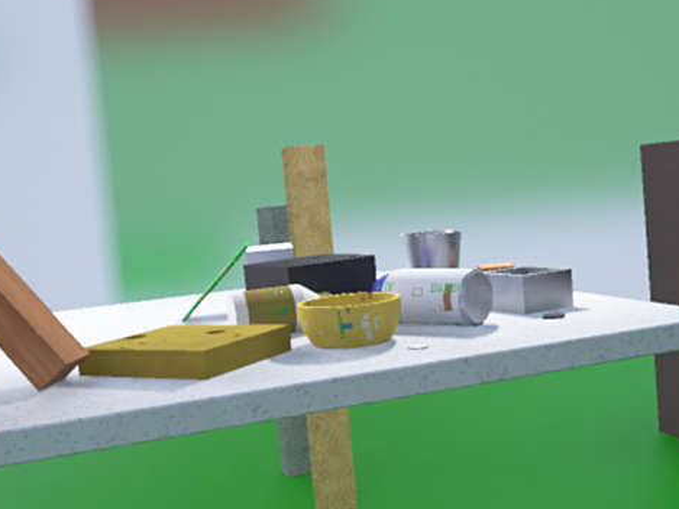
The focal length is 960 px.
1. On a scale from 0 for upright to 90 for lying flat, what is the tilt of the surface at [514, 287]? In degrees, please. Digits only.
0
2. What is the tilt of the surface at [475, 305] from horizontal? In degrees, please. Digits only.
90
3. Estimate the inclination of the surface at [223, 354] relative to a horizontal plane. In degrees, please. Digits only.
89
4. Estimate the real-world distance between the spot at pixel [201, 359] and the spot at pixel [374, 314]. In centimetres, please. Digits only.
19
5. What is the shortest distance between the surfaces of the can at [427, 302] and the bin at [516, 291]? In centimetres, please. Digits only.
5
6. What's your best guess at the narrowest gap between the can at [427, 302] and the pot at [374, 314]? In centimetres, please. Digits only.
3
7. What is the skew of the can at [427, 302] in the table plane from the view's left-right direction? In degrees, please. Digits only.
43
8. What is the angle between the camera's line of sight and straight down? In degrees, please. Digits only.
86
